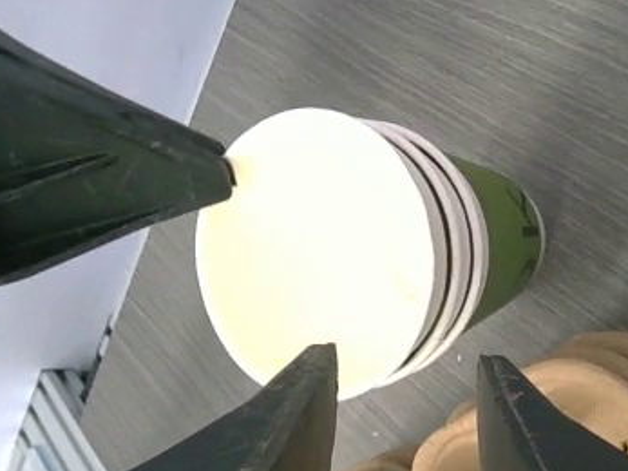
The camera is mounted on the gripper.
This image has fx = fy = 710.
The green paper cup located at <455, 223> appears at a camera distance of 0.21 meters.
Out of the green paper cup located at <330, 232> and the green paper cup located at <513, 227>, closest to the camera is the green paper cup located at <330, 232>.
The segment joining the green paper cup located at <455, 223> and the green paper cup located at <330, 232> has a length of 0.04 meters.
